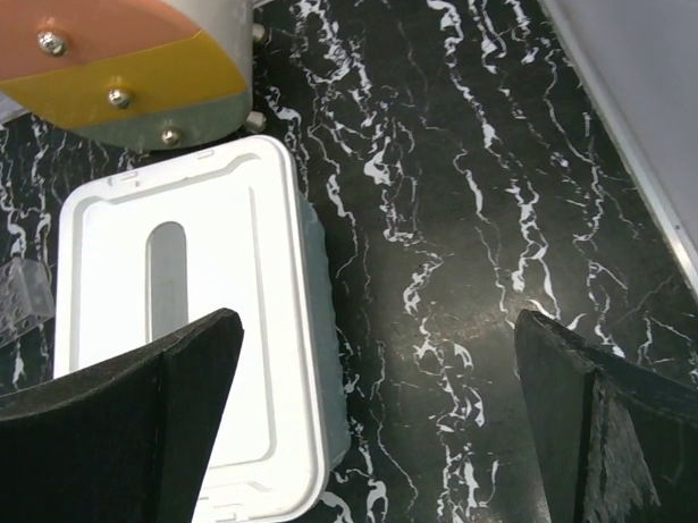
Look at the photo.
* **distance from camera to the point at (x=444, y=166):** 51.7 cm.
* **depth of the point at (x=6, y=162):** 71.6 cm.
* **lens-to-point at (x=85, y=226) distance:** 44.0 cm.
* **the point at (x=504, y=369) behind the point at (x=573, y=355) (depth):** 35.1 cm.
